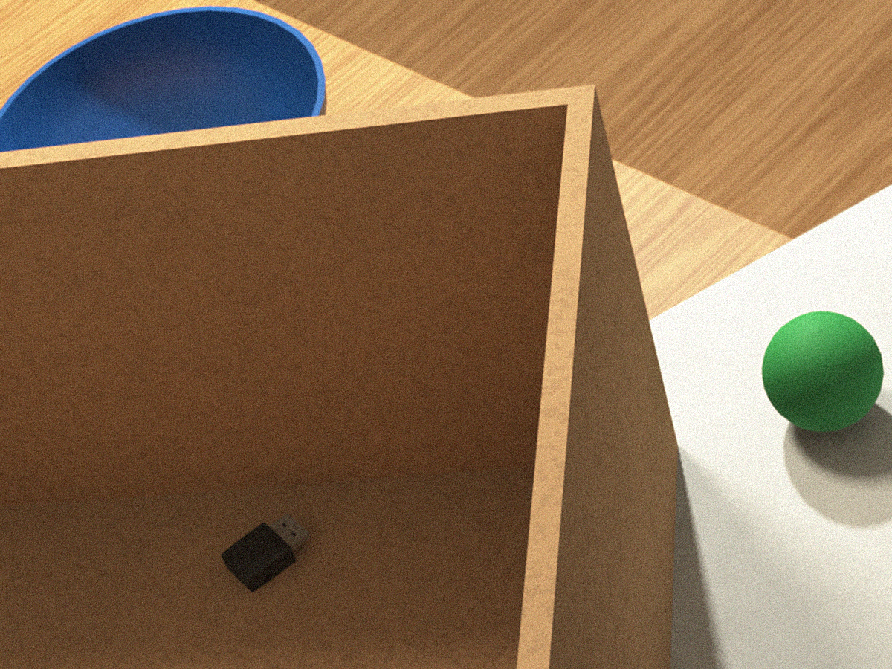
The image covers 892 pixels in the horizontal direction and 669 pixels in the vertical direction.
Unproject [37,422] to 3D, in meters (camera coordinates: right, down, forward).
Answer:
(-0.151, 0.032, 0.847)

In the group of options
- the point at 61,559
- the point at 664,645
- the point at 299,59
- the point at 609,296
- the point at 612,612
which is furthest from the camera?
the point at 299,59

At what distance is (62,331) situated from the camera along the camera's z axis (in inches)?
31.89

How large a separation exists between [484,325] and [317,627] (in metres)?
0.122

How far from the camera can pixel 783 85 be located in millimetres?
1894

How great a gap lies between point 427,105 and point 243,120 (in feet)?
0.963

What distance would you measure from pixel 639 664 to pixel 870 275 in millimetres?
233

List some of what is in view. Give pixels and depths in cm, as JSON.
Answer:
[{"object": "plug", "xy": [264, 551], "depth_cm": 82.5}]

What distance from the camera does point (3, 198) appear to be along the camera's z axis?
766 millimetres

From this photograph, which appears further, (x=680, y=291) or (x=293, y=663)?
(x=680, y=291)

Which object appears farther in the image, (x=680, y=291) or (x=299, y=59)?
(x=299, y=59)

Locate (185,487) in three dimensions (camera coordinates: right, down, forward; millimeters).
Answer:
(-98, 58, 865)

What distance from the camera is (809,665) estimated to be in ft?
2.469

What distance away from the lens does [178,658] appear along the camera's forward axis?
0.811 metres

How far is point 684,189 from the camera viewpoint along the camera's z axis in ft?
6.009

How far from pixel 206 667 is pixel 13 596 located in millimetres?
91

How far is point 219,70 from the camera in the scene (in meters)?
1.011

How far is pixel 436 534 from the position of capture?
0.825 metres
